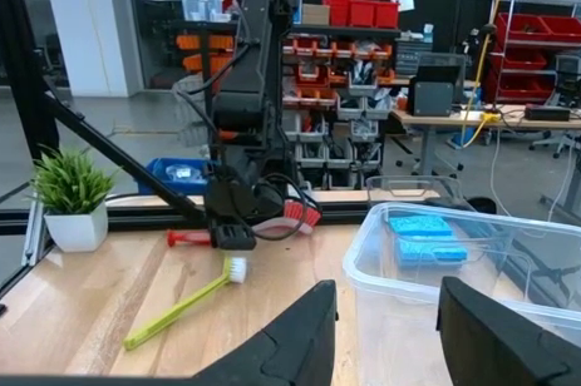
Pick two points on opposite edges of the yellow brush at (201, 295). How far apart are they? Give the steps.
Real span ≈ 16.5 cm
Endpoints: (146, 340), (245, 261)
Apparent span = √((245 - 146)² + (340 - 261)²) = 127 px
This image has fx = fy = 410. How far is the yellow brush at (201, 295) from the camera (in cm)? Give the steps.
Distance = focal length · real span / apparent span = 410 · 16.5 / 127 = 53.3 cm
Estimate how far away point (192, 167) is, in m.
2.521
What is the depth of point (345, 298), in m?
0.569
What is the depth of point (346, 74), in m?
2.266
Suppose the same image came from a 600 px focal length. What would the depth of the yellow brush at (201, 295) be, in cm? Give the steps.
Distance = focal length · real span / apparent span = 600 · 16.5 / 127 = 78.0 cm
